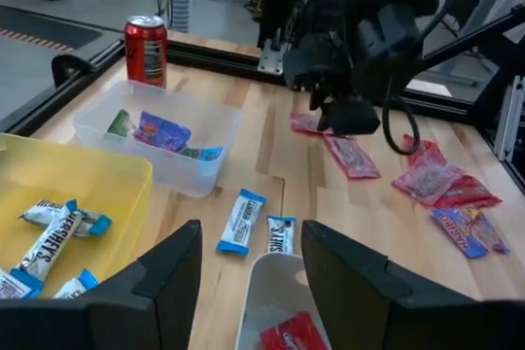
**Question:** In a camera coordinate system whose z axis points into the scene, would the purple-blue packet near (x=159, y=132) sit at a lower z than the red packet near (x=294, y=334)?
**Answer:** no

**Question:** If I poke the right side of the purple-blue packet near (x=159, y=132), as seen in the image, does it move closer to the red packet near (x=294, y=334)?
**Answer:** no

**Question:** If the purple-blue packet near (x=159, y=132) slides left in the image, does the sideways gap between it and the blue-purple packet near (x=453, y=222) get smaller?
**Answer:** no

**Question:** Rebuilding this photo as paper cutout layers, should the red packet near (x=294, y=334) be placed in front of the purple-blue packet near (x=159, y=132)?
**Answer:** yes

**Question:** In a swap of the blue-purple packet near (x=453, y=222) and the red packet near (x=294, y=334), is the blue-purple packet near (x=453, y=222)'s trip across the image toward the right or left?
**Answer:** left

